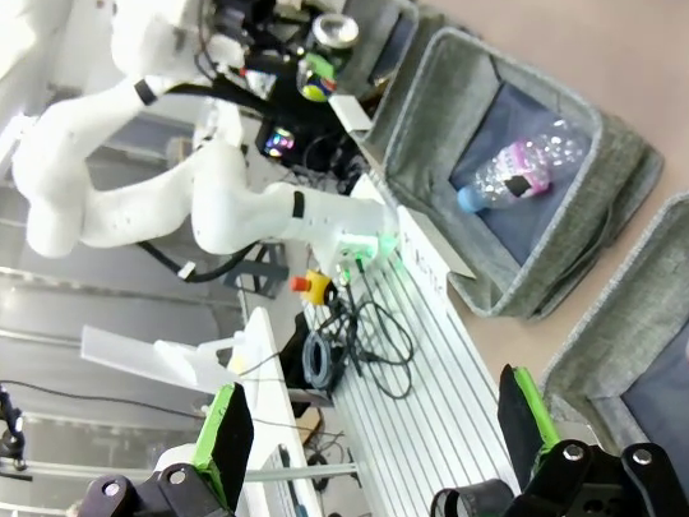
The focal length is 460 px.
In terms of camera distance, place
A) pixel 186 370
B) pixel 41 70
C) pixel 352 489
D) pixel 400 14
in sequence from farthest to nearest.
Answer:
pixel 41 70 → pixel 186 370 → pixel 352 489 → pixel 400 14

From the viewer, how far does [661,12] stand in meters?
0.35

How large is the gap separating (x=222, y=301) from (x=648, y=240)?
3.70 metres

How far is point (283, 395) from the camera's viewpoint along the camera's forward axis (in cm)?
106.8

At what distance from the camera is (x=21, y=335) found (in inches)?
97.21

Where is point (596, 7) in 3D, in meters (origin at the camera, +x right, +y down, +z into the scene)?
(0.290, -0.298, 0.431)

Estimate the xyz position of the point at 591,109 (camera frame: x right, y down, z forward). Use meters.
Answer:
(0.197, -0.122, 0.324)

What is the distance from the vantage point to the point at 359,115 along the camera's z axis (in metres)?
0.74

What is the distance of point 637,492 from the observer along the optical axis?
77mm

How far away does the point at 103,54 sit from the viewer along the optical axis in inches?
175.19

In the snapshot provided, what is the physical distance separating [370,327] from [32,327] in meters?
2.67

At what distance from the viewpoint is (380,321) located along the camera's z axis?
93.8cm

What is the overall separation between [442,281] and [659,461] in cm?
41.6

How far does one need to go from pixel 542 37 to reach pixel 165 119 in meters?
5.33

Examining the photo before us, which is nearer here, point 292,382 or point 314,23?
point 314,23

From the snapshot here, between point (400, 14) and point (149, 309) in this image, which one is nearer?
point (400, 14)

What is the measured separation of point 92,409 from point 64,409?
189 millimetres

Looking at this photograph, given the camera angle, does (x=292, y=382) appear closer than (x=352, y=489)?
No

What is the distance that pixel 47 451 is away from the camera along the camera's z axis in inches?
86.63

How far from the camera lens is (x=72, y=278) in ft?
9.82

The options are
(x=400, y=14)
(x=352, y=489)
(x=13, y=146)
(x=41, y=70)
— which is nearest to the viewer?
(x=400, y=14)

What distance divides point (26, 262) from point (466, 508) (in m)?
3.33

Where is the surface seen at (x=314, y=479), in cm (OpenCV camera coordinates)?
(-6.6, 46.7, 91.0)
